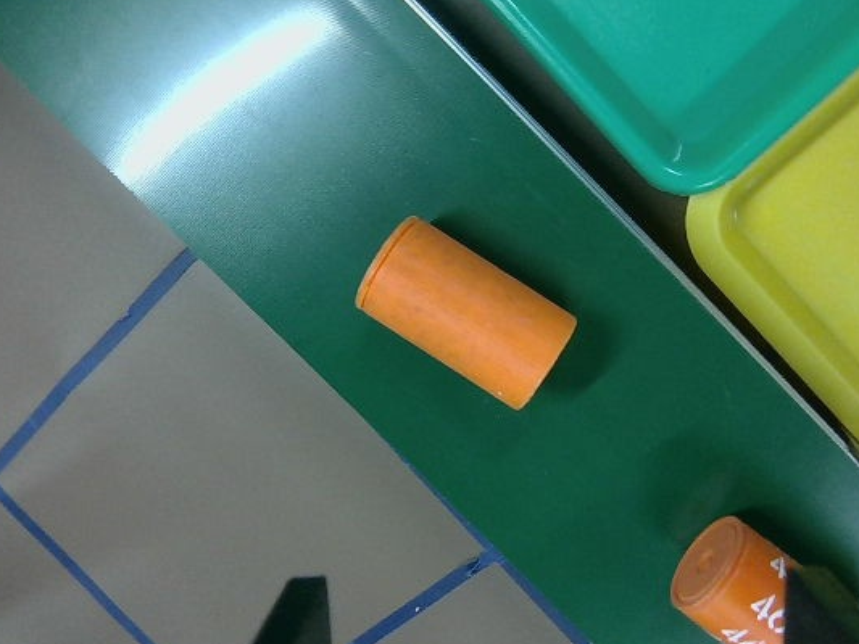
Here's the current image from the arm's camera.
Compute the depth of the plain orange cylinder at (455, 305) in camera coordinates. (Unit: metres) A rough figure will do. 0.29 meters
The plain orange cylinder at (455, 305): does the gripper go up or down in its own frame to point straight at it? up
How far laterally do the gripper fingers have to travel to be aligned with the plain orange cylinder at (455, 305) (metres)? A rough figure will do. left by 0.03 meters
